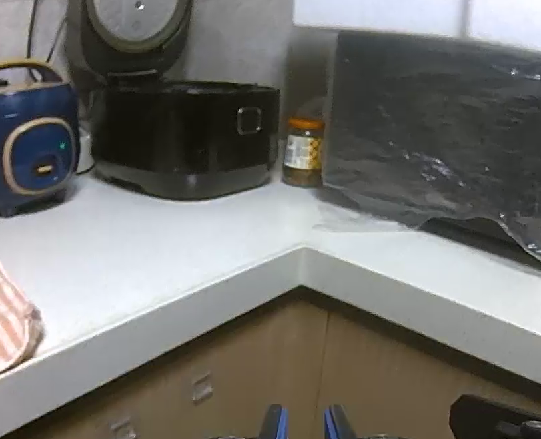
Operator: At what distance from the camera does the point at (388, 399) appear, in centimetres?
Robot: The camera is 58.1 cm from the point at (388, 399).
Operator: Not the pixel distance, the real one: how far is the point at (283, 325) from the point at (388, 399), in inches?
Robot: They're about 6.5 in apart.
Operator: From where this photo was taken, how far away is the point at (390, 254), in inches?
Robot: Around 23.3 in.
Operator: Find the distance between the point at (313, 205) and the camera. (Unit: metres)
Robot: Estimated at 0.766 m.
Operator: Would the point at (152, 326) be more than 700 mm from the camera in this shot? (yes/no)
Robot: No.
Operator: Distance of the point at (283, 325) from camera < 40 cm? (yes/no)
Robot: No.
